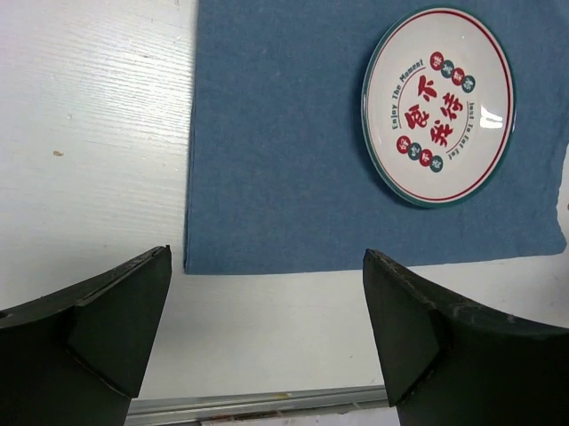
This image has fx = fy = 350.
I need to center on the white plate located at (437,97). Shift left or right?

Right

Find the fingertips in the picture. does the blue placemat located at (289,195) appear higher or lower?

Higher

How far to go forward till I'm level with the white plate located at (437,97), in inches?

9.8 in

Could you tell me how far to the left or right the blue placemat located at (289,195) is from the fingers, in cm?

Right: 1.5 cm

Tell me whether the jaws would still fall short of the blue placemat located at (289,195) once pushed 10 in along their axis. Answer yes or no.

No

